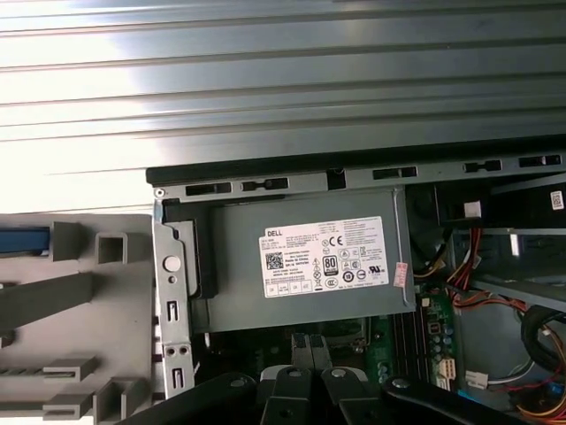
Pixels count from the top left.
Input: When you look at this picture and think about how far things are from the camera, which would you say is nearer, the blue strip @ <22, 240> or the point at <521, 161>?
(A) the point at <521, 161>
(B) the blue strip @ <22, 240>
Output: A
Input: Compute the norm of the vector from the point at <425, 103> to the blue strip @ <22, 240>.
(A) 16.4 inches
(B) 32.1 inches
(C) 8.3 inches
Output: A
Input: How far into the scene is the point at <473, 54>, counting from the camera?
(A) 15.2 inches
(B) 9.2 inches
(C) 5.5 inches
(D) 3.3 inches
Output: A
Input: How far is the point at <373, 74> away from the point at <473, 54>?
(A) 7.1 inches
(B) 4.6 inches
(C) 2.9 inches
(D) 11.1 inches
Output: B
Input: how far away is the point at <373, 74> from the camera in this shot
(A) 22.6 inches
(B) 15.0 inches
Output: B
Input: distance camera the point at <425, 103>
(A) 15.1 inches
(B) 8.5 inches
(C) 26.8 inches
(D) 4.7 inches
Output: A
